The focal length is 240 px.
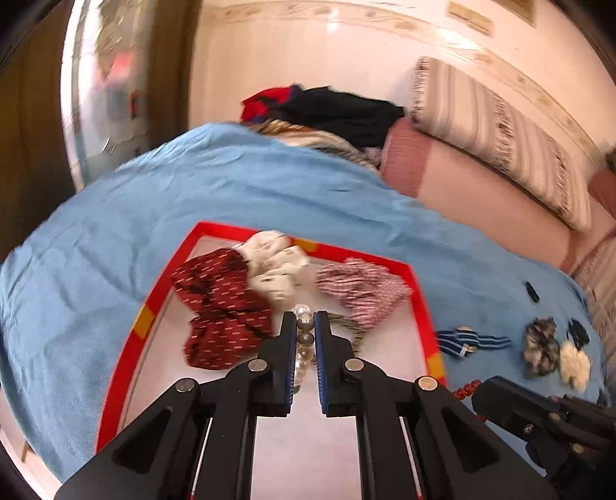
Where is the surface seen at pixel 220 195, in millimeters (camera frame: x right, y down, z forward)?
(-142, -102, 361)

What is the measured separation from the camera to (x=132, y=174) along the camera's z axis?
364mm

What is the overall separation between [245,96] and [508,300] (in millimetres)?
1113

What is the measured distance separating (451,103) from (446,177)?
199mm

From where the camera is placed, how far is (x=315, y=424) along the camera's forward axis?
0.487ft

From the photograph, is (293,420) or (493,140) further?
(493,140)

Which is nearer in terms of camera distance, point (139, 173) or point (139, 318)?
point (139, 318)

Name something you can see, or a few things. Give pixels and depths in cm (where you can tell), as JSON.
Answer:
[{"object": "cream scrunchie", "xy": [574, 365]}, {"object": "pearl bracelet", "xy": [304, 339]}, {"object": "dark red dotted scrunchie", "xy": [220, 304], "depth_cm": 16.8}]

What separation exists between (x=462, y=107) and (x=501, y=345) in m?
0.54

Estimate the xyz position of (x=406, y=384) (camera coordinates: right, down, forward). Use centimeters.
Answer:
(3.6, 4.6, 7.1)

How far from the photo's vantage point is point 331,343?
3.66 inches

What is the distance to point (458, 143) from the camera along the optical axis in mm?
445

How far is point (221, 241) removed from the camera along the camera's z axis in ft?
0.87

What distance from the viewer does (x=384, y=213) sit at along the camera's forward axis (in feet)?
1.39

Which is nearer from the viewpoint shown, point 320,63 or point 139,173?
point 139,173

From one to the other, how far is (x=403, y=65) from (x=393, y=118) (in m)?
0.26

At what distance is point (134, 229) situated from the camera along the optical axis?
0.26 metres

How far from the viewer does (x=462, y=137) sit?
0.42m
